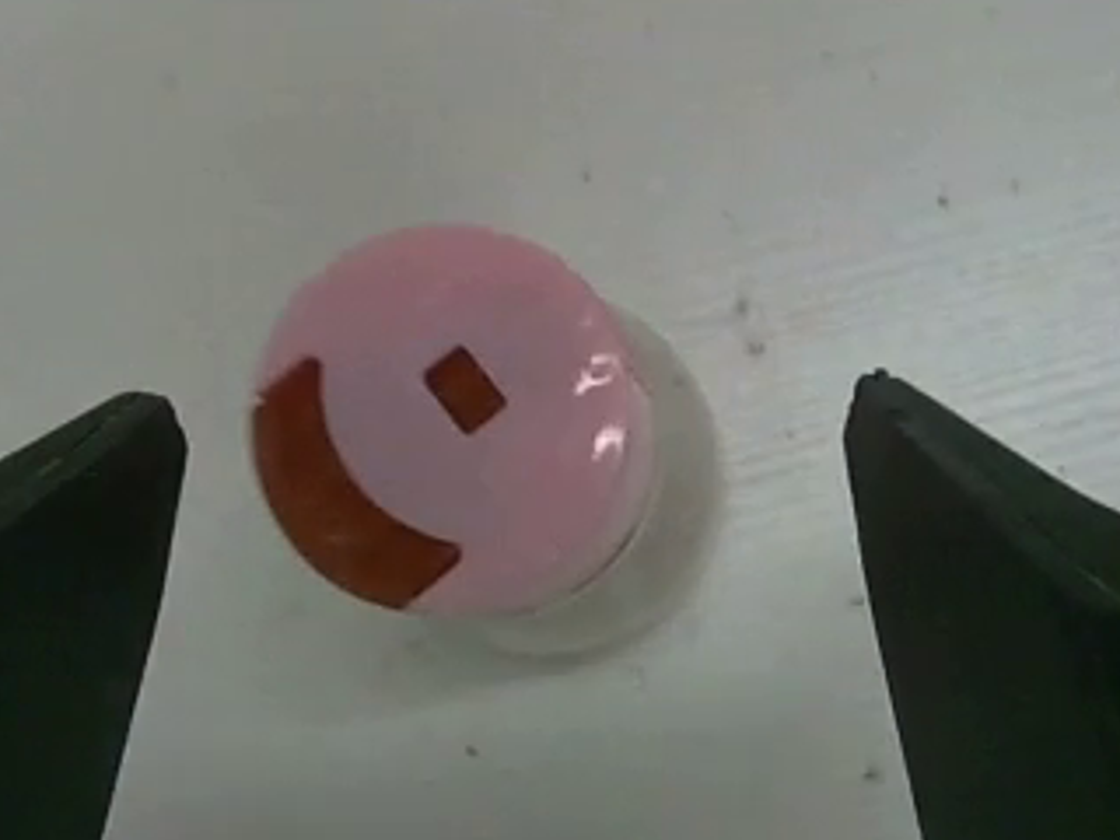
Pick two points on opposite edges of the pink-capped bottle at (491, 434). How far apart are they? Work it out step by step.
Actual size ≈ 4.4 cm
Endpoints: (424, 615), (557, 261)
Size in pixels = √((557 − 424)² + (615 − 261)²) = 378 px
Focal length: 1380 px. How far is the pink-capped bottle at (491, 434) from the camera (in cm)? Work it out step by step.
Distance = focal length × actual size / size in pixels = 1380 × 4.4 / 378 = 16.1 cm
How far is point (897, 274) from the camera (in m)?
0.266
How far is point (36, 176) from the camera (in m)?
0.298
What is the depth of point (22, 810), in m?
0.107
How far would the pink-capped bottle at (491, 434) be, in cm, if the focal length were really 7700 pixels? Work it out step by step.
Distance = focal length × actual size / size in pixels = 7700 × 4.4 / 378 = 89.6 cm
